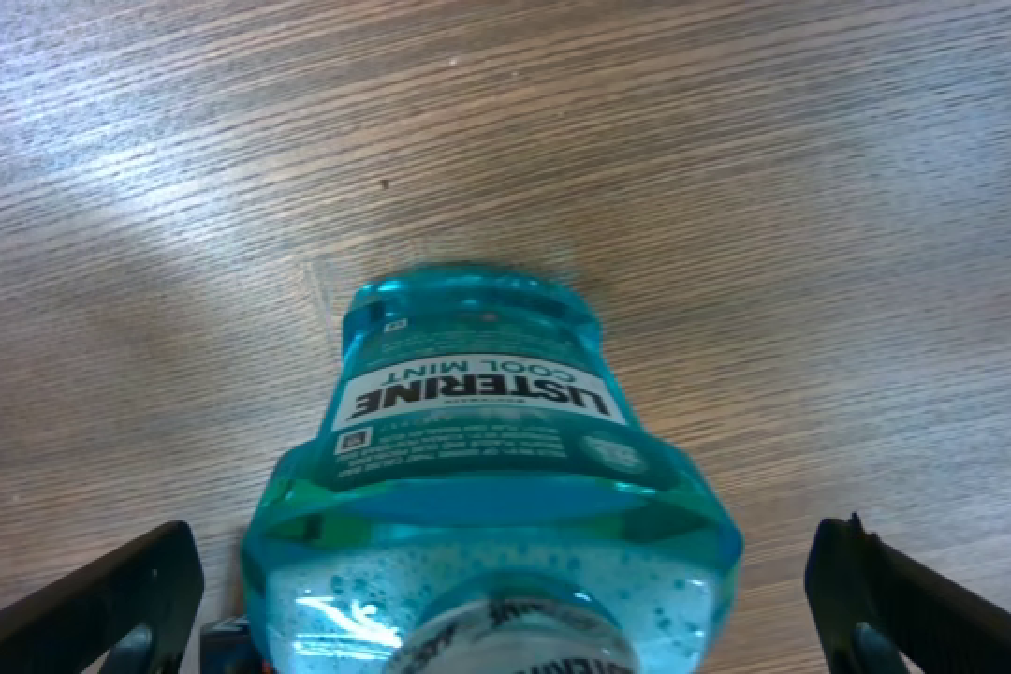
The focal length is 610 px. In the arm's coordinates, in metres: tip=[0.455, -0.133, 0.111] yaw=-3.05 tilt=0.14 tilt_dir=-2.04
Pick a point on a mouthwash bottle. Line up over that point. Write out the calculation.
Mouthwash bottle: at (491, 536)
Going straight down, the gripper lands at: (500, 553)
Error right in the image ≈ -0.002 m
Error up in the image ≈ 0.011 m
Image right, in the arm's axes = (cos(yaw), sin(yaw)) = (cos(-3.05), sin(-3.05)) = (-0.996, -0.091)
Image up, in the arm's axes = (-sin(yaw), cos(yaw)) = (0.091, -0.996)
Move = error right · image right + error up · image up = -0.002 · (-0.996, -0.091) + 0.011 · (0.091, -0.996) = (0.003, -0.011) m
New position = tip + move = (0.455, -0.133) + (0.003, -0.011) = (0.458, -0.144) m
Length of the move = √(0.003² + (-0.011)²) = 0.011 m
Lined up already (within 0.02 m)? 0.011 < 0.02, so yes
